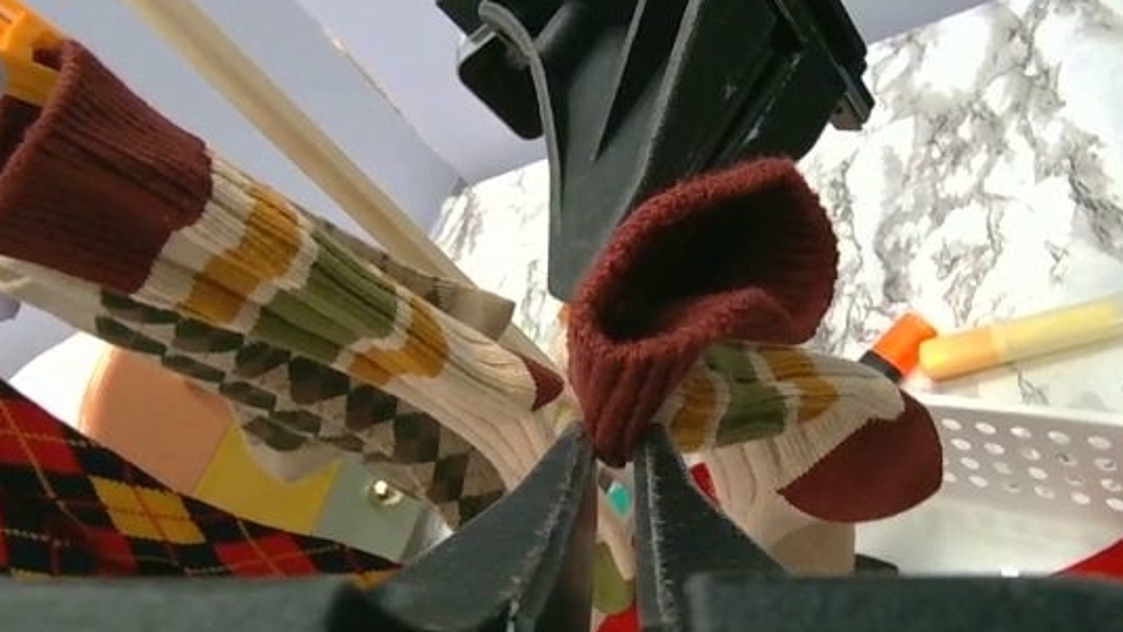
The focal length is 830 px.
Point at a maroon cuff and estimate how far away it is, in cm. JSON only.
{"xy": [91, 179], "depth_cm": 19.7}
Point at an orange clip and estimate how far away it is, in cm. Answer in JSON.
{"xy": [11, 32], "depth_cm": 20.4}
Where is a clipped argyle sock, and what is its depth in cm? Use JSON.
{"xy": [68, 507], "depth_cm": 37.7}
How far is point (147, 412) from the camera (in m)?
0.459
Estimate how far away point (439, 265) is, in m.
0.502
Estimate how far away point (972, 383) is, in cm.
44.9
